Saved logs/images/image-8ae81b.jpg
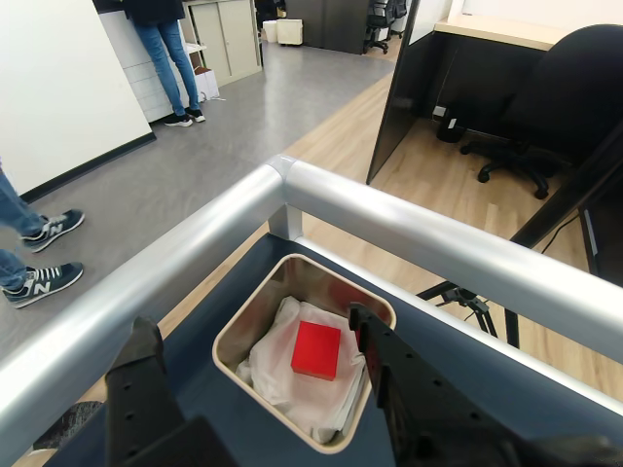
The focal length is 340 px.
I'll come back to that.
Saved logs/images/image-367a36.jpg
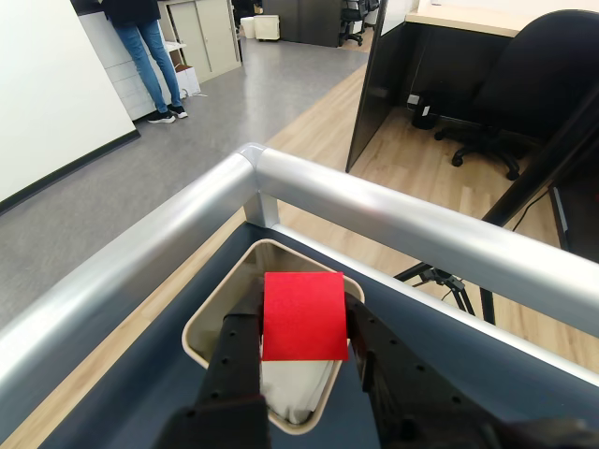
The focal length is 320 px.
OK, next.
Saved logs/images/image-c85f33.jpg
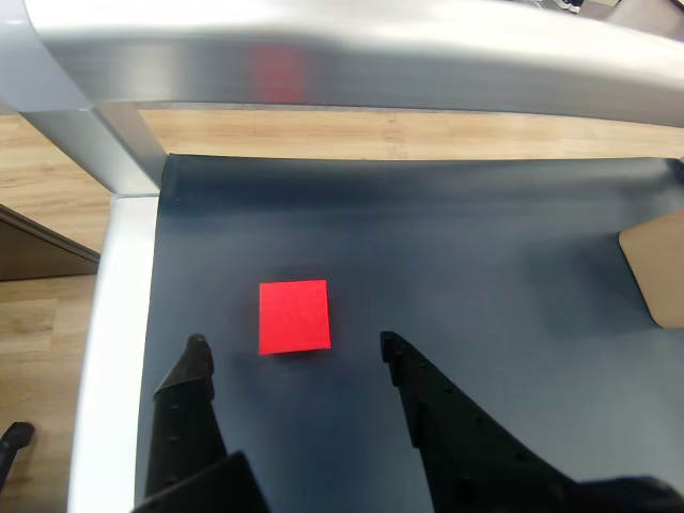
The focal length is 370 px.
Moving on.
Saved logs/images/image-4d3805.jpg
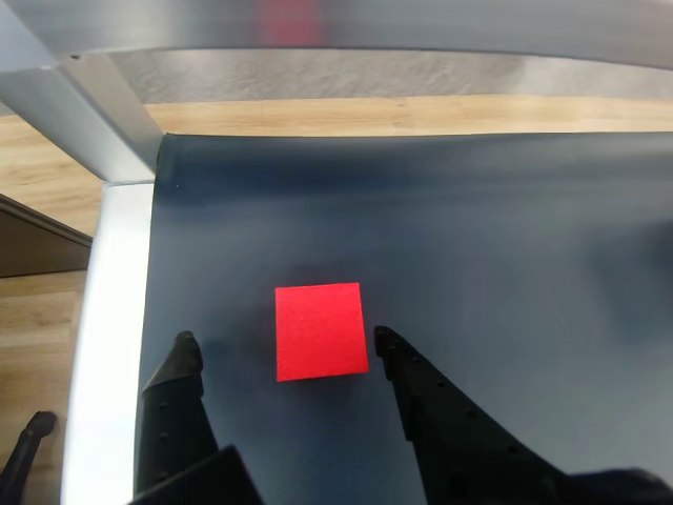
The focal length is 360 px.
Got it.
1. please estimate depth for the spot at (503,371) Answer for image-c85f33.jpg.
approximately 0.19 m
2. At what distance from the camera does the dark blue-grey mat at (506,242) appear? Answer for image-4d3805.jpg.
approximately 0.20 m
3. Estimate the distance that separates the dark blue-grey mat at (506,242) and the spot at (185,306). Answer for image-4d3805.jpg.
approximately 0.17 m
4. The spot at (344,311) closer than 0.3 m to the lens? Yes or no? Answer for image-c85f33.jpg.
yes
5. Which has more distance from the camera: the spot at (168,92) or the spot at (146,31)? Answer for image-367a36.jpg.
the spot at (168,92)
